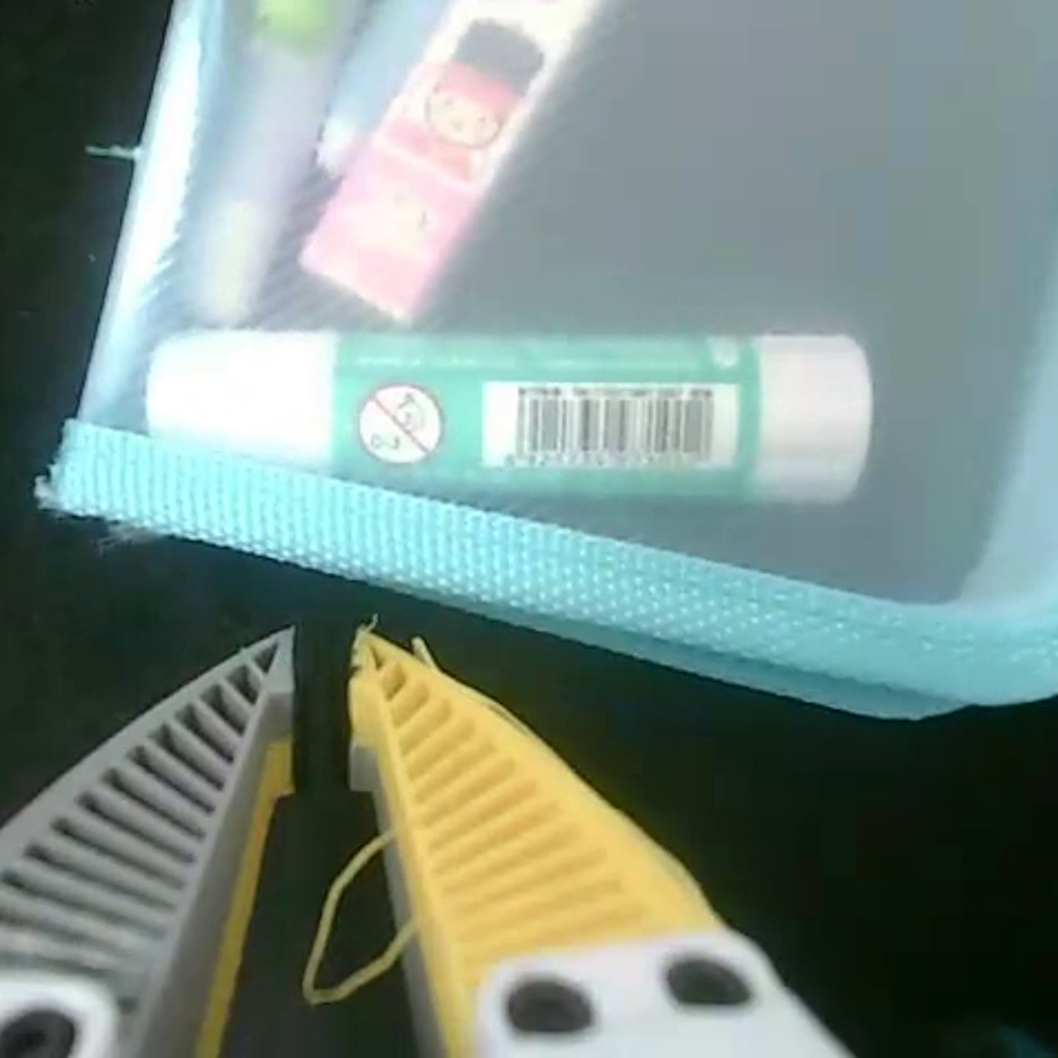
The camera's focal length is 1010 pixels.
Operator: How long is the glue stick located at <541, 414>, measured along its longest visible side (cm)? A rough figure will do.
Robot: Roughly 9 cm
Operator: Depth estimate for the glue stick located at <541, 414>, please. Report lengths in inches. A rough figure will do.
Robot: Roughly 5 in
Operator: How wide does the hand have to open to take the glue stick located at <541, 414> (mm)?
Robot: Roughly 20 mm
